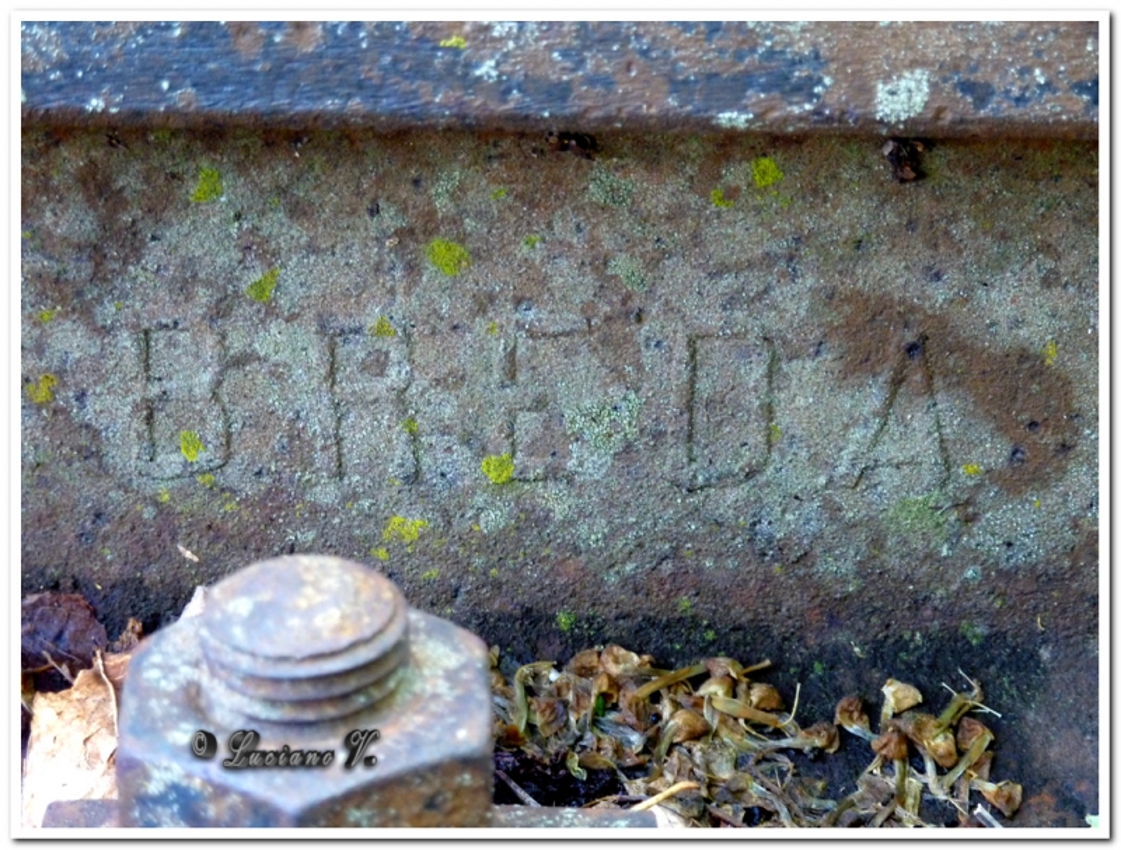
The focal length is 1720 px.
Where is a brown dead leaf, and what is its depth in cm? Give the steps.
Location: (70, 747)
Opposite edges: (37, 826), (95, 672)
Size in pixels = sqrt((95 - 37)**2 + (826 - 672)**2) = 165 px
Physical size ~ 2.3 cm
Depth = focal length * physical size / size in pixels = 1720 * 2.3 / 165 = 24.0 cm
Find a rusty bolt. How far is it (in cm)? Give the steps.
Location: (310, 706)
Opposite edges: (122, 712), (489, 703)
Size in pixels = sqrt((489 - 122)**2 + (712 - 703)**2) = 367 px
Physical size ~ 3.7 cm
Depth = focal length * physical size / size in pixels = 1720 * 3.7 / 367 = 17.3 cm
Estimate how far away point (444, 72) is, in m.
0.202
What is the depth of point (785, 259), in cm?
24.0
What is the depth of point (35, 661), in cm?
26.5
